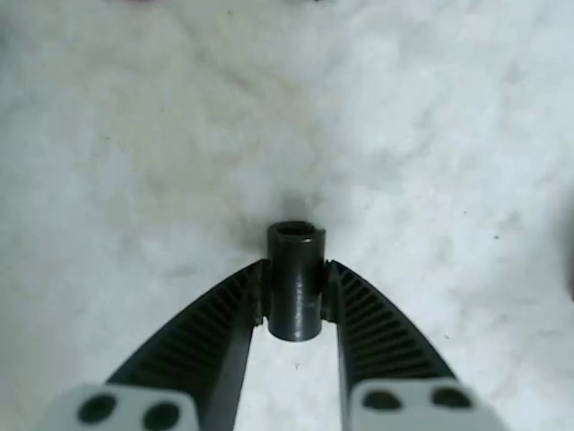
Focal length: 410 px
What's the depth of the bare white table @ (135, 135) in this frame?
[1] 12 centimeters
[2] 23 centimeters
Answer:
1
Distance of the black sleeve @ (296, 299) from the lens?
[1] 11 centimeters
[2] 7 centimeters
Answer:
1
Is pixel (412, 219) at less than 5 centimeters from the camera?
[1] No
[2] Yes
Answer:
1
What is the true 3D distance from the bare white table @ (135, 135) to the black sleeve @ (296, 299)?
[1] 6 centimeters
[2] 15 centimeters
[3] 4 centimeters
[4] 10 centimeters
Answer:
1
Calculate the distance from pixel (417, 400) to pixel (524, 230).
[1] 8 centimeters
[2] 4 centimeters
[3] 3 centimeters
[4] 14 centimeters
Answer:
1
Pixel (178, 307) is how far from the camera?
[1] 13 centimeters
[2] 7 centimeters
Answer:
1
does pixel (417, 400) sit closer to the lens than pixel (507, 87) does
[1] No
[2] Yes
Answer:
2
